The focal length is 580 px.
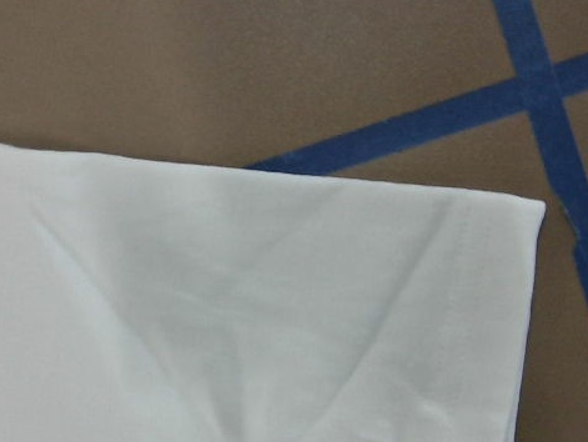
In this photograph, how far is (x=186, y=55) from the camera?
179mm

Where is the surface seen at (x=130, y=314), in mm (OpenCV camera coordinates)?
(-51, 29, 186)

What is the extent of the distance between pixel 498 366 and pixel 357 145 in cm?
7.5

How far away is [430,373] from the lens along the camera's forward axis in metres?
0.167

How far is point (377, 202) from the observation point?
0.551ft

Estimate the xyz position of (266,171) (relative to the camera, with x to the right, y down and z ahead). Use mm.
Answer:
(-8, -15, 175)

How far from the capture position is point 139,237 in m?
0.185

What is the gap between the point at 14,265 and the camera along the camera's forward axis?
7.64 inches

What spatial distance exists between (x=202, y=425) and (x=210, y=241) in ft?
0.186

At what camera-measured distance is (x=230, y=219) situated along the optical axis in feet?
0.584

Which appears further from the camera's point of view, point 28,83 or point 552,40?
point 28,83

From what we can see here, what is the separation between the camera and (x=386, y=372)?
17.0cm

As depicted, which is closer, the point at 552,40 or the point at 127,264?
the point at 552,40

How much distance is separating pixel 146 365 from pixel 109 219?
47 mm

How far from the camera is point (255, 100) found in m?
0.175

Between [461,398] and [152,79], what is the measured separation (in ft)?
0.438

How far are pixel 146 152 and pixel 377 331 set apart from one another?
90 mm

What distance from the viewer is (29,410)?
19.6 centimetres

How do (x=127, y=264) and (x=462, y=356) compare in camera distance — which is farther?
(x=127, y=264)

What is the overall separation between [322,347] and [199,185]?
0.203 ft

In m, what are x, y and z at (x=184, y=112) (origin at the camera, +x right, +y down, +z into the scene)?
(-0.034, -0.034, 0.180)
